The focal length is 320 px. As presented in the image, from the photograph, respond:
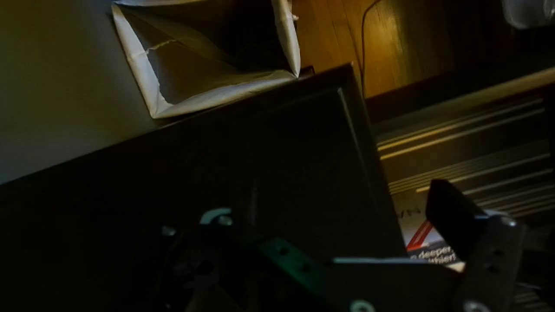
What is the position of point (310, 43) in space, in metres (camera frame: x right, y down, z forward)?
(0.127, -0.473, 1.325)

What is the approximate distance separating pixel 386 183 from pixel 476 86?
0.471 ft

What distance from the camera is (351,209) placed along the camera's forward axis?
0.842 ft

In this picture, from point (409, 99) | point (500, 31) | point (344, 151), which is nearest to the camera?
point (344, 151)

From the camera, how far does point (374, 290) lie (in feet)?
0.272

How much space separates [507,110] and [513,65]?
11.1 centimetres

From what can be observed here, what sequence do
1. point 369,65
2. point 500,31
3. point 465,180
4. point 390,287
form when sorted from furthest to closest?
point 369,65 → point 500,31 → point 465,180 → point 390,287

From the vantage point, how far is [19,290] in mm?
298

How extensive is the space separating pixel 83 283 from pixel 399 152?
402 mm

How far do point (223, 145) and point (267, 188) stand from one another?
50mm

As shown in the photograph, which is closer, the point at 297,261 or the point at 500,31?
the point at 297,261

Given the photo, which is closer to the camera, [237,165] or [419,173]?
[237,165]

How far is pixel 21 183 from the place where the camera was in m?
0.276

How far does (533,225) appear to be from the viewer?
1.504 ft

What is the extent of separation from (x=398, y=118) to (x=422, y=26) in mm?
1185

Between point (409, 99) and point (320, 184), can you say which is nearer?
point (320, 184)

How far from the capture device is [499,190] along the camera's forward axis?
0.449m

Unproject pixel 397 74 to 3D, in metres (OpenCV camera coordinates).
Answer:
(0.489, -0.346, 1.324)

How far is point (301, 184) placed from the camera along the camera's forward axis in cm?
25.5

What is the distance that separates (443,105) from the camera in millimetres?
288

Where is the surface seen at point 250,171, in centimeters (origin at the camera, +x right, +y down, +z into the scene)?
(-2.3, 1.2, 25.6)

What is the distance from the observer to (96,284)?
29.1 cm

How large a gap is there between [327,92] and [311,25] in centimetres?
117.7
